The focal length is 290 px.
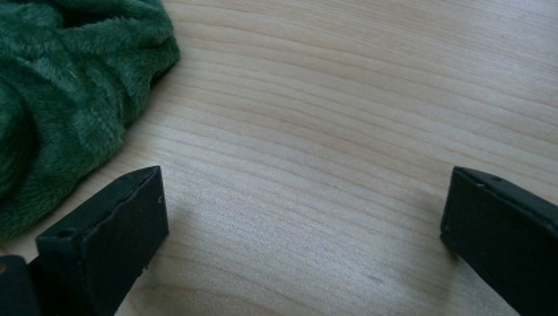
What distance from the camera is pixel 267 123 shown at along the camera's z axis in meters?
0.114

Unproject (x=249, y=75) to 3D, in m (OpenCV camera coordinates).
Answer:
(-0.013, -0.036, 0.126)

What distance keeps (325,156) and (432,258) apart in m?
0.048

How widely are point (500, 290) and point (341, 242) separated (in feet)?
0.135

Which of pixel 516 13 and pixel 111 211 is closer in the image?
pixel 111 211

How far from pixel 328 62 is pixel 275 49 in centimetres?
2.5

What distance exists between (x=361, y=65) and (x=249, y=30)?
0.056 metres

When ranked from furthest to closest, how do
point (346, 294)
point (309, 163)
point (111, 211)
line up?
point (309, 163) → point (346, 294) → point (111, 211)

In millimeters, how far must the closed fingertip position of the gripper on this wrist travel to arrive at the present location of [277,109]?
28

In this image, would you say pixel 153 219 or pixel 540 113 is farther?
pixel 540 113

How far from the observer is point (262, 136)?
11.1 cm

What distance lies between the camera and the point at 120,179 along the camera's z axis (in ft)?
0.241

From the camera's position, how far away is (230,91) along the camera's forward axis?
122 millimetres

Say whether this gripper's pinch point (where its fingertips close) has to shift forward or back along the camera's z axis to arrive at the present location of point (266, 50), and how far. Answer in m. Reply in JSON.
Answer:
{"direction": "forward", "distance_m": 0.020}

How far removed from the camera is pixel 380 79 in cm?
12.4

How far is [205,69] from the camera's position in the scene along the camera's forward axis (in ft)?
0.419

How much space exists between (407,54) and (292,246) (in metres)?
0.101

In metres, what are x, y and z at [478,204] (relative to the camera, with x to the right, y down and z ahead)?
(0.049, 0.012, 0.069)

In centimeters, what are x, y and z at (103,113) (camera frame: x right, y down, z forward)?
(-6.2, -1.5, 10.0)

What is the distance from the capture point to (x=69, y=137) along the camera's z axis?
0.095m

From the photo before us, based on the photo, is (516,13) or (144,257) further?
(516,13)

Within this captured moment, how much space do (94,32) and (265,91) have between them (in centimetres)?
6.7

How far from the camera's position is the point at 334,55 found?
0.429 ft

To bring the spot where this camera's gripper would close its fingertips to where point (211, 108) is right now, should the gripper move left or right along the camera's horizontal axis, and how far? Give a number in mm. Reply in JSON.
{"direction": "left", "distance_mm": 36}

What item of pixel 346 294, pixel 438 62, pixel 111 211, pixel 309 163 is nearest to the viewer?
pixel 111 211

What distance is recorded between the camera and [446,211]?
8.1 centimetres

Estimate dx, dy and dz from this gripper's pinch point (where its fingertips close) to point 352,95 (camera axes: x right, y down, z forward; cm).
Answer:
(2.2, -3.3, 0.8)
